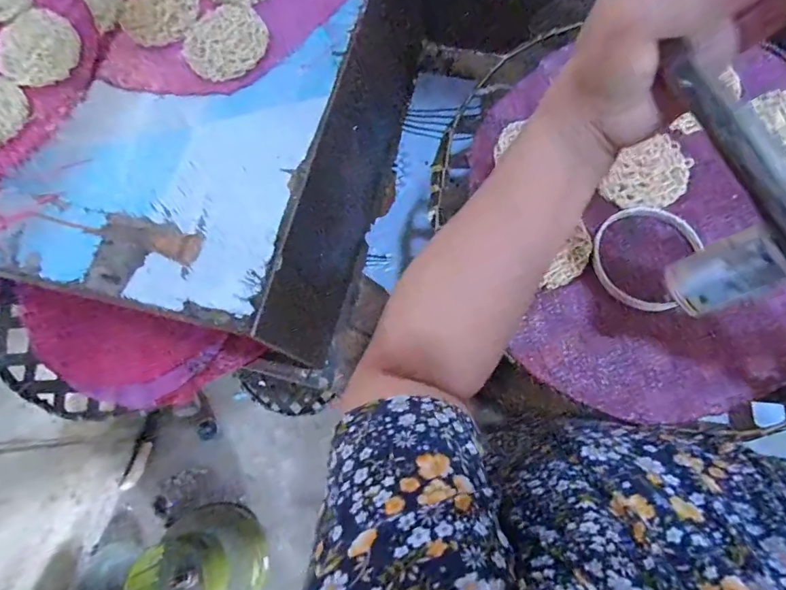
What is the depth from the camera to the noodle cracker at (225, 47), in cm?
43.8
